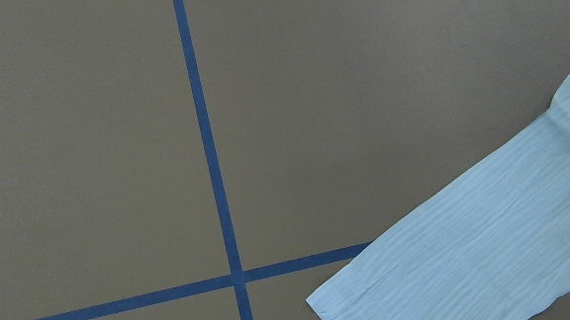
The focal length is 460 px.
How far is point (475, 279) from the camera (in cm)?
38.2
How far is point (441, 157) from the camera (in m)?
0.412
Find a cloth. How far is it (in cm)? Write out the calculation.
Location: (474, 262)
Endpoints: (436, 193), (536, 312)
Span in the image = √((536 - 436)² + (312 - 193)²) = 155 px
True span ≈ 12.4 cm
Depth = focal length · true span / span in the image = 460 · 12.4 / 155 = 36.8 cm
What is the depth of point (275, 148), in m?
0.415
